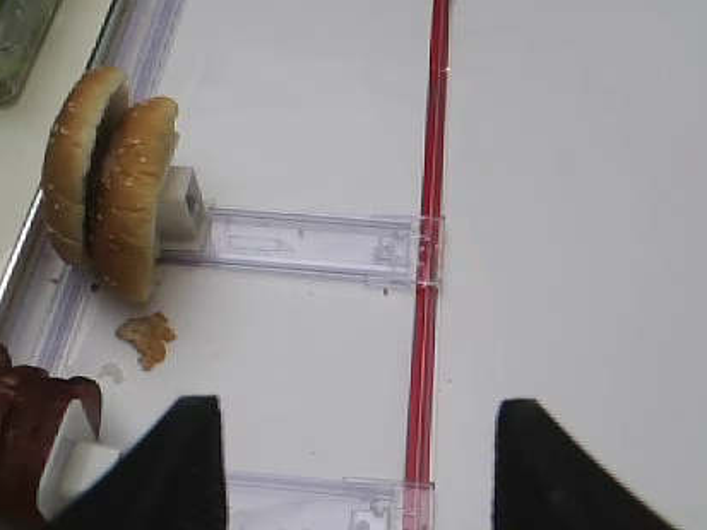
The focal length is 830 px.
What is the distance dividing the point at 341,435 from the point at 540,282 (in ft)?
0.392

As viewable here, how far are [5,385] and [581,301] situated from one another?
24.3 cm

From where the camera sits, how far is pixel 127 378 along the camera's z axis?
366 millimetres

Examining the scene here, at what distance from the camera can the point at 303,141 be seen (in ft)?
1.438

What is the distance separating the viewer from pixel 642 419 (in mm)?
353

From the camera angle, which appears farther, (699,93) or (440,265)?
(699,93)

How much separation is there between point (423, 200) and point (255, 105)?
0.365 feet

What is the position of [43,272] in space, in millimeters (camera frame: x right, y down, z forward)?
(-145, 3, 394)

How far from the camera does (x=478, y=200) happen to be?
41.5cm

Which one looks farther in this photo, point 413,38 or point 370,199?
point 413,38

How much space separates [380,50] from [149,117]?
0.176m

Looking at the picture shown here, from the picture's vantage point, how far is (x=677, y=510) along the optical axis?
332 mm

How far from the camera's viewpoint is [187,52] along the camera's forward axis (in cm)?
47.8

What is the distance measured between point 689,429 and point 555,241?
0.103m

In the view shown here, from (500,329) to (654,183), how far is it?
120 millimetres

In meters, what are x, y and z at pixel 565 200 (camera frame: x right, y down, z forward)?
(0.106, -0.032, 0.415)

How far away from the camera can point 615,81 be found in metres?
0.461

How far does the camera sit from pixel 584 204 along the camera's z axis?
0.414 metres

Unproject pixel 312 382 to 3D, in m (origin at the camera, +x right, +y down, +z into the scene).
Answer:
(-0.018, 0.051, 0.365)

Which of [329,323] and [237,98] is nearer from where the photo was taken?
[329,323]

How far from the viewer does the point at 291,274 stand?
394mm
